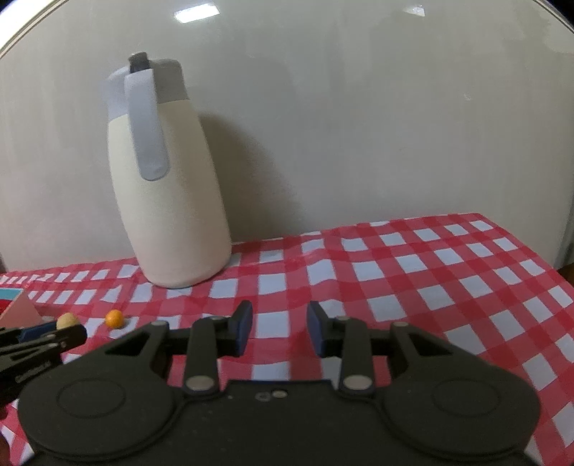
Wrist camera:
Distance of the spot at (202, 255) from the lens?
about 30.1 centimetres

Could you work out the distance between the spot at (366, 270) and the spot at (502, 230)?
about 25.8 centimetres

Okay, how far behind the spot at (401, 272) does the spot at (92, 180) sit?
about 10.5 centimetres

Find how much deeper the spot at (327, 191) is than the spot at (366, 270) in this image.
about 11.0 centimetres

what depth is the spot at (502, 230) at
about 31.3 centimetres

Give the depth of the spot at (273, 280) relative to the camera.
about 29.9 centimetres

